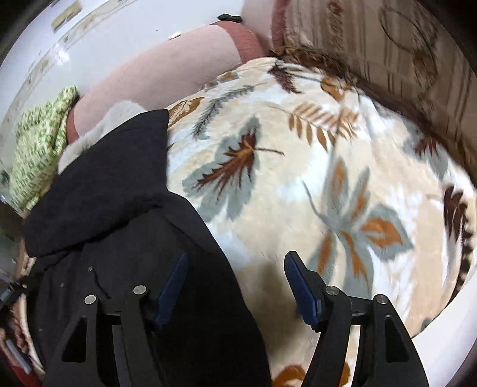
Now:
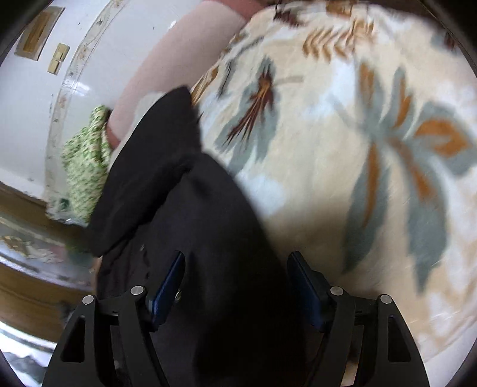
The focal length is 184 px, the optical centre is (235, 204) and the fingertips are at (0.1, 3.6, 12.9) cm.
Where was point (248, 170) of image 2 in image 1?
[217, 223]
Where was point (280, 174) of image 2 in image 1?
[248, 238]
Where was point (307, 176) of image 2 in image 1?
[272, 247]
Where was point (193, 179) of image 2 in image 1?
[164, 217]
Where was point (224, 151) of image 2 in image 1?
[192, 196]
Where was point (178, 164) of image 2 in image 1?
[150, 199]
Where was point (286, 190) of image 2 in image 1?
[251, 254]
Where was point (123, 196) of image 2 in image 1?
[81, 209]
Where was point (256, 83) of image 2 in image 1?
[238, 139]
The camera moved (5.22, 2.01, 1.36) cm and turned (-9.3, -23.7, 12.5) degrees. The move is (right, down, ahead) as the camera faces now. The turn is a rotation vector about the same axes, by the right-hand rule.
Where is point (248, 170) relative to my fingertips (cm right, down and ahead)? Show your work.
Match in image 1: (217, 223)
Lens distortion: small
Without the rotation = (217, 223) rotated by (9.3, 23.7, -12.5) degrees = (296, 188)
Shift in x = 296 − 248 = 48 px
Pixels from centre = 296 − 235 = 61 px
Depth = (focal length × move right − pixels from centre × move ahead) / shift = (184 × 5.22 − 61 × 1.36) / 48 = (960.48 − 82.96) / 48 = 877.52 / 48 = 18.3 cm
Right of the camera = (x − centre x) × depth / focal length = (248 − 235) × 18.3 / 184 = 1.3 cm
Down from the camera = (y − centre y) × depth / focal length = (170 − 204) × 18.3 / 184 = -3.4 cm
Offset = (right, down, depth) − fingertips = (1.3, -3.4, 18.3) − (0.1, 3.6, 12.9) = (1.2, -7.0, 5.4) cm
Between the fingers? no
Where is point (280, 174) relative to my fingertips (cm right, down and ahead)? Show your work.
Match in image 1: (248, 238)
Lens distortion: small
Without the rotation = (248, 238) rotated by (9.3, 23.7, -12.5) degrees = (335, 197)
Shift in x = 335 − 280 = 55 px
Pixels from centre = 335 − 235 = 100 px
Depth = (focal length × move right − pixels from centre × move ahead) / shift = (184 × 5.22 − 100 × 1.36) / 55 = (960.48 − 136) / 55 = 824.48 / 55 = 15.0 cm
Right of the camera ≈ 3.7 cm
Down from the camera ≈ -2.6 cm
Offset = (right, down, depth) − fingertips = (3.7, -2.6, 15.0) − (0.1, 3.6, 12.9) = (3.6, -6.2, 2.1) cm
Between the fingers? no
